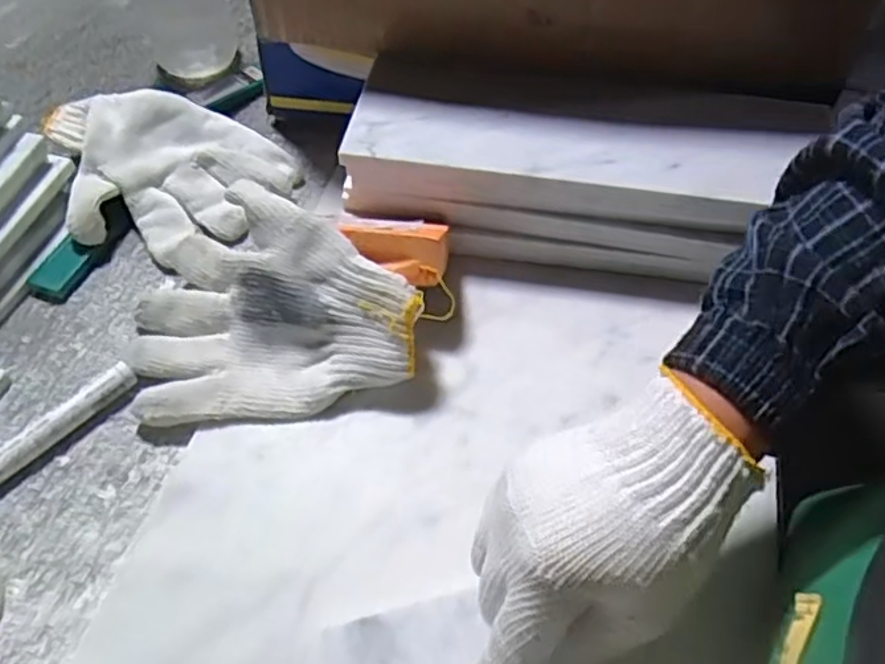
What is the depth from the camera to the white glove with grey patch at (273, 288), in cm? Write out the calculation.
Edge pixels: (137, 305), (421, 303)
Actual size across the view ≈ 15.8 cm
Size in pixels = sqrt((421 - 137)^2 + (305 - 303)^2) = 284 px
Focal length ≈ 770 px
Depth = focal length * actual size / size in pixels = 770 * 15.8 / 284 = 42.8 cm
